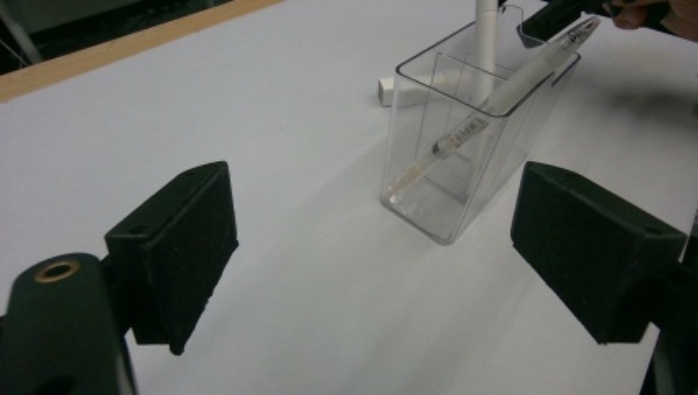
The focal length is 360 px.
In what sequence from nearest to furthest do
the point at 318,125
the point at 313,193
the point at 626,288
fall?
the point at 626,288, the point at 313,193, the point at 318,125

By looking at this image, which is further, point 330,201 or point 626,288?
point 330,201

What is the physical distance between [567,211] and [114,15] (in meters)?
2.039

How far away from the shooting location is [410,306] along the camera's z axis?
20.3 centimetres

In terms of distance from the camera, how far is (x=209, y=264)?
0.087 metres

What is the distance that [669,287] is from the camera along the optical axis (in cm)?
6.6

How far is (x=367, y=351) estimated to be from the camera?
187mm

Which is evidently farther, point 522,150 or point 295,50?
point 295,50

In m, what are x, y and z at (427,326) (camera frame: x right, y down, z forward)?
(0.043, 0.071, 0.196)

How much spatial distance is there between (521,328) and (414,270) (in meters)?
0.066

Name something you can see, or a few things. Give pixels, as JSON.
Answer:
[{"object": "pen", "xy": [484, 112]}]

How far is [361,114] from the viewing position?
327 millimetres

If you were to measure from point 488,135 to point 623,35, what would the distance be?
0.429 metres

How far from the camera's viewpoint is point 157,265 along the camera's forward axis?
0.220 feet

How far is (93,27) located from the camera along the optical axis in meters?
1.535

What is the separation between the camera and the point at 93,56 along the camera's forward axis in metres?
0.422

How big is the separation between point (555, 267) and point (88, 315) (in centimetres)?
9.8

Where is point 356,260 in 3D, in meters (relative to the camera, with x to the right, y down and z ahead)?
(0.005, 0.039, 0.223)
